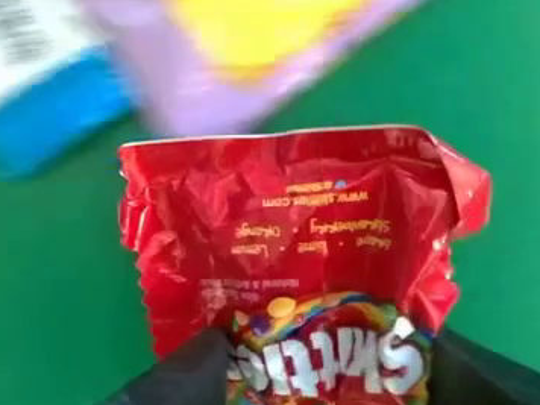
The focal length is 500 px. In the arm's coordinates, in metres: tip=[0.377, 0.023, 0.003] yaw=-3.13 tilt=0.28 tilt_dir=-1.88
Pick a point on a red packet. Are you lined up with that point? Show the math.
Red packet: at (290, 228)
Where the gripper would land: (331, 347)
Offset right in the picture ≈ -0.011 m
Offset up in the picture ≈ 0.027 m
Picture right, in the arm's axes = (cos(yaw), sin(yaw)) = (cos(-3.13), sin(-3.13)) = (-1.000, -0.012)
Picture up, in the arm's axes = (-sin(yaw), cos(yaw)) = (0.012, -1.000)
Move = offset right × picture right + offset up × picture up = -0.011 × (-1.000, -0.012) + 0.027 × (0.012, -1.000) = (0.011, -0.027) m
New position = tip + move = (0.377, 0.023) + (0.011, -0.027) = (0.388, -0.004) m
Length of the move = √(0.011² + (-0.027)²) = 0.029 m
Lined up (within 0.02 m)? 0.029 ≥ 0.02, so no
